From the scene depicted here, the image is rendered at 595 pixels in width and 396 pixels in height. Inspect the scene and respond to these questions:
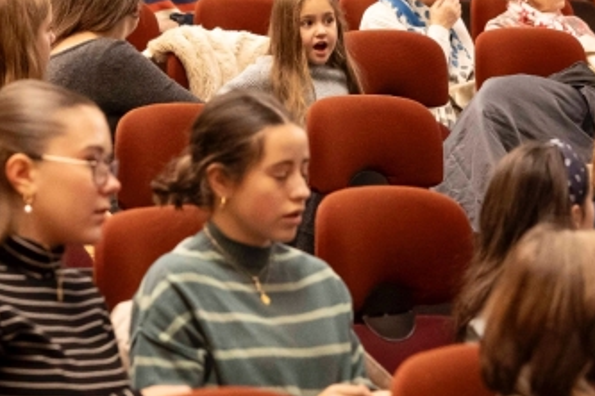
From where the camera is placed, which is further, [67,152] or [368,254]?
[368,254]

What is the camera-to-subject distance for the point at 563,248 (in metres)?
2.11

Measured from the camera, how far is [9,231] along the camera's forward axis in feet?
7.60

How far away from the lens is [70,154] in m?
2.34

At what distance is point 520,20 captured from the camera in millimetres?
5061

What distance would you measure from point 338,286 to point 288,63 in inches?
58.8

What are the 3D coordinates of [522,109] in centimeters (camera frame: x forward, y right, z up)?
(396, 52, 20)

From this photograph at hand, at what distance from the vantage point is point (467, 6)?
6221 millimetres

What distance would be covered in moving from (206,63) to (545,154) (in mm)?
1809

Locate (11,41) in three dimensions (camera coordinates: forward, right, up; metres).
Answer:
(3.52, -0.58, 0.32)

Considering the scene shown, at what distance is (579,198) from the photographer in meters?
2.77

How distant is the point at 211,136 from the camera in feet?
8.35

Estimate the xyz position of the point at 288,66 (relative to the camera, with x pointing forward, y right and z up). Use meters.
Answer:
(4.02, -0.02, 0.30)

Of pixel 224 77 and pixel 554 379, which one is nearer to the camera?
pixel 554 379

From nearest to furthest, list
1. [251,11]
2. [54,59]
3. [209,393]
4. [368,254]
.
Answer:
[209,393] → [368,254] → [54,59] → [251,11]

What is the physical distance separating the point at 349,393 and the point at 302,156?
375 mm

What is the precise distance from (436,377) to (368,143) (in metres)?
1.41

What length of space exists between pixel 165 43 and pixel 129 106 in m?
0.65

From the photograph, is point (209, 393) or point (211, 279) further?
point (211, 279)

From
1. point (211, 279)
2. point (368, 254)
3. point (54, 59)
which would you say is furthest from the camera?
point (54, 59)

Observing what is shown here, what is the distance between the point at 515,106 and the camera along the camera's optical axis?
396 cm

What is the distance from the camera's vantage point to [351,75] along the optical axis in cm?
410

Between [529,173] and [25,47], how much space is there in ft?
4.18
